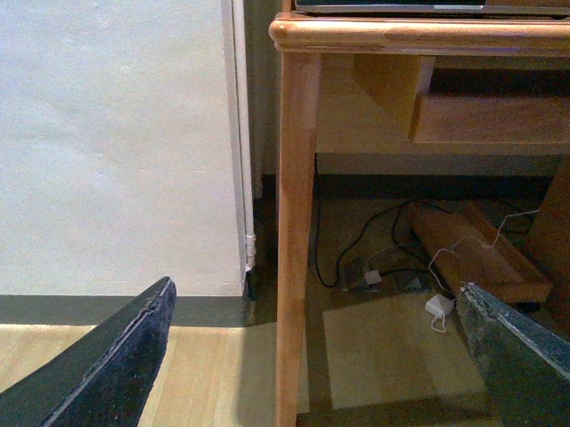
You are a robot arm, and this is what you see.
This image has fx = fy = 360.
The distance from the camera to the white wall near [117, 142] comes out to 68.8 centimeters.
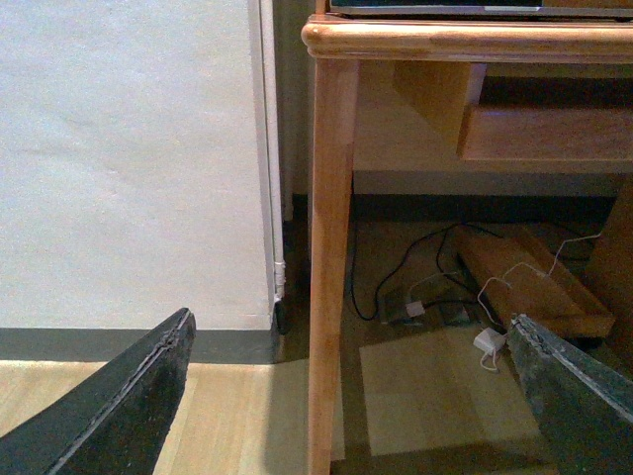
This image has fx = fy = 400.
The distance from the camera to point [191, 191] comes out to 72.7 centimeters.
